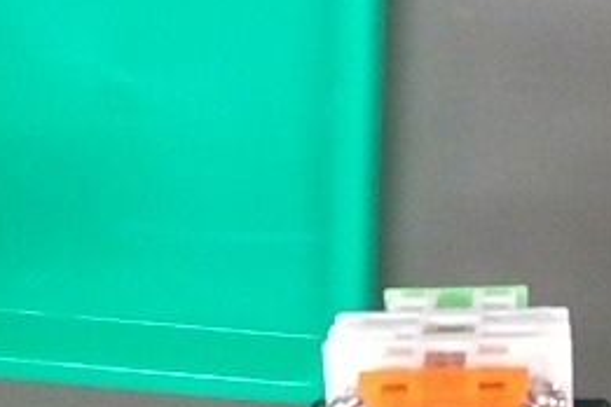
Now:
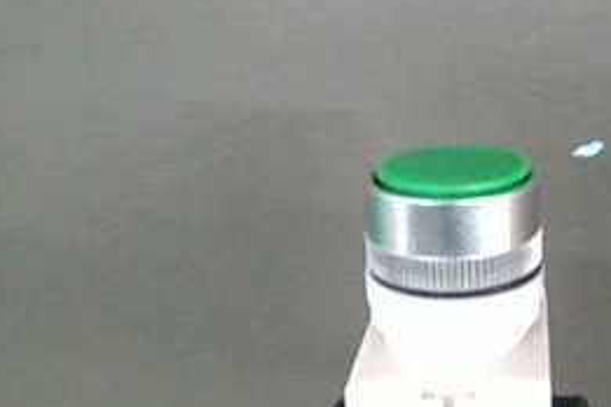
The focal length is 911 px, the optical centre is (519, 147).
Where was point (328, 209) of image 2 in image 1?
out of view
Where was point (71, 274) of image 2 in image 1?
out of view
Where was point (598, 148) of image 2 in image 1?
out of view
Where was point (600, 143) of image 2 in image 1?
out of view
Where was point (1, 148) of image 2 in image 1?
out of view
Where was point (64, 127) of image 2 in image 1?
out of view
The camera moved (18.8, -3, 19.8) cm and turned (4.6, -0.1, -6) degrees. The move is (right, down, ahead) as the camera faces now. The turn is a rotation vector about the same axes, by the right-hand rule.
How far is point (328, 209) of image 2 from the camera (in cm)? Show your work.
Same point in image 1: out of view, so can't triangulate
Depth by eye ≈ 24.0 cm
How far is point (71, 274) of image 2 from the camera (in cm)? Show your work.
Same point in image 1: out of view, so can't triangulate
Depth by eye ≈ 24.9 cm
